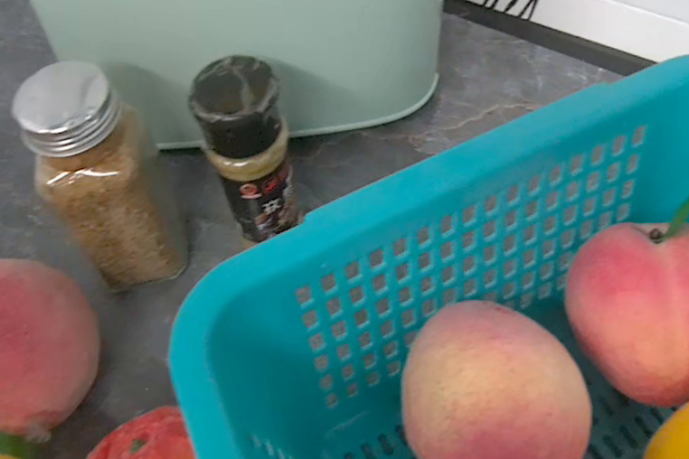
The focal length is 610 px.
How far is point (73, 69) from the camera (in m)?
0.269
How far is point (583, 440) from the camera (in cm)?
22.6
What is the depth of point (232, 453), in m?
0.182
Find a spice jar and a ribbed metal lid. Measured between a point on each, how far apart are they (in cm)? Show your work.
Spice jar: pixel (102, 182), depth ≈ 27.3 cm
Ribbed metal lid: pixel (66, 107), depth ≈ 25.7 cm
Difference in the image plane ≈ 3.0 cm
Depth difference = 27.3 - 25.7 = 1.6 cm
Distance = √(difference in the image plane² + depth difference²) = √(3.0² + 1.6²) = 3.4 cm
